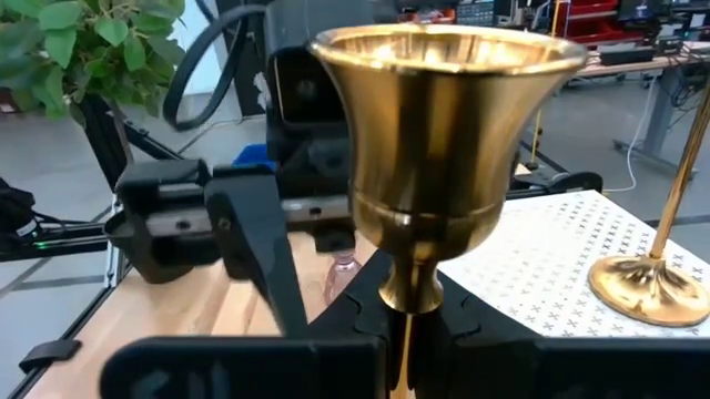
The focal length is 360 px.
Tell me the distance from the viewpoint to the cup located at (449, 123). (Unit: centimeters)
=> 5.5 centimeters
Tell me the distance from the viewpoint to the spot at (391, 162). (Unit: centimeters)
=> 6.1 centimeters
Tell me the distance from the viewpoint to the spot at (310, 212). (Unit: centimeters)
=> 17.2 centimeters
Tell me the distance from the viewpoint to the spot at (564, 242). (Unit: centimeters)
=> 30.5 centimeters
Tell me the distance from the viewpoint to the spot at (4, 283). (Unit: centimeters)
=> 205.2 centimeters
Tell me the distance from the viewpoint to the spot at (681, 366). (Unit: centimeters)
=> 3.4 centimeters
